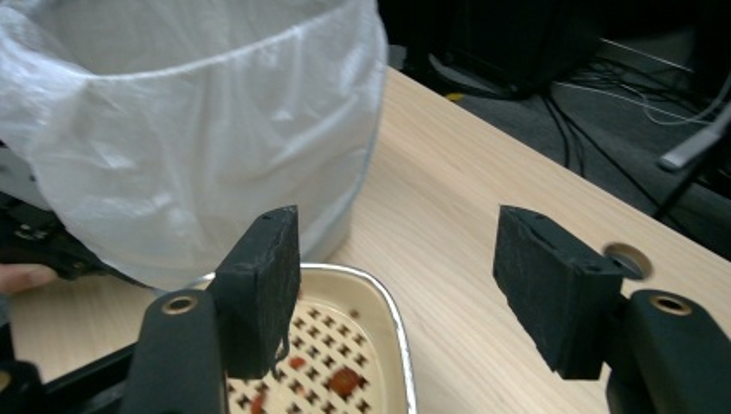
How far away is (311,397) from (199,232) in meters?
0.117

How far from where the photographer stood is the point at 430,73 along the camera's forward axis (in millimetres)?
1874

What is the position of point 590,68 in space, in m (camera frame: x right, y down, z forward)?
(1.228, -0.754, 2.025)

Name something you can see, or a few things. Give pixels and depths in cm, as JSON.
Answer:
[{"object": "bag", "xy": [199, 130], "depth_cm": 19.1}]

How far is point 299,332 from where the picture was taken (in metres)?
0.230

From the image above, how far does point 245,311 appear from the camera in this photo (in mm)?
70

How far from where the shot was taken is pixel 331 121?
0.230 metres

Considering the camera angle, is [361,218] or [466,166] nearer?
[361,218]

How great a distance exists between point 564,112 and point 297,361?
6.108 feet

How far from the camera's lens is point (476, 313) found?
1.156 feet

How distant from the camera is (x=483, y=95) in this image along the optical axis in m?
1.802

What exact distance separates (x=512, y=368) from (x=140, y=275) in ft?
0.993

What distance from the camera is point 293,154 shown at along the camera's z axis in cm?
22.6

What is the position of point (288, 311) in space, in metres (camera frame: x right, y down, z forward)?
(-0.018, 0.025, 0.089)

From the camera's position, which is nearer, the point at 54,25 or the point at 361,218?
the point at 54,25

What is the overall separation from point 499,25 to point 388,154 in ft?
4.679

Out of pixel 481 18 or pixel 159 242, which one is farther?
pixel 481 18

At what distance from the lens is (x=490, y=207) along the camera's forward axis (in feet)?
1.460
